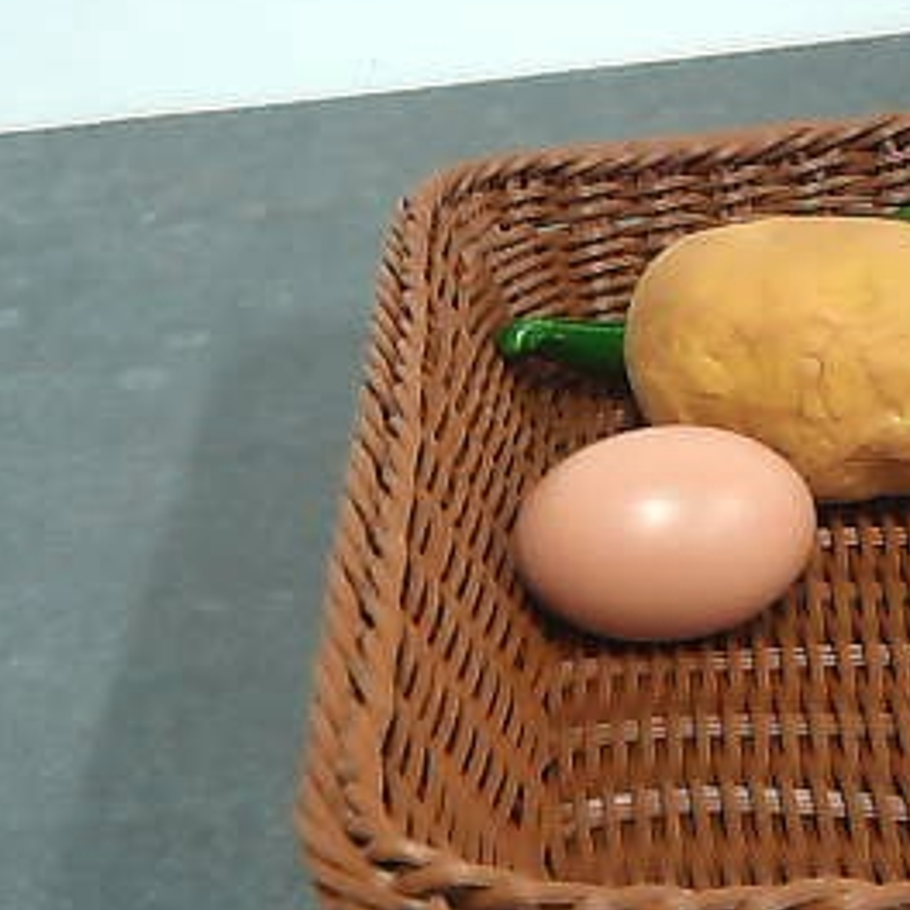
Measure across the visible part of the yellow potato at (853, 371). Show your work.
Physical span ≈ 6.0 cm
Edge pixels: (853, 218), (853, 498)
Span in pixels = 498 − 218 = 280 px
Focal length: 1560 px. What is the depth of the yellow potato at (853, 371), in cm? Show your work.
Distance from the camera = focal length × physical span ÷ span in pixels = 1560 × 6.0 ÷ 280 = 33.4 cm
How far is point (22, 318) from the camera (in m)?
0.54
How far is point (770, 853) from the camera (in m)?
0.27
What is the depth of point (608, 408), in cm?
40.4
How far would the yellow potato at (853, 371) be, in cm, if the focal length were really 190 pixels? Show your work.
Distance from the camera = focal length × physical span ÷ span in pixels = 190 × 6.0 ÷ 280 = 4.1 cm
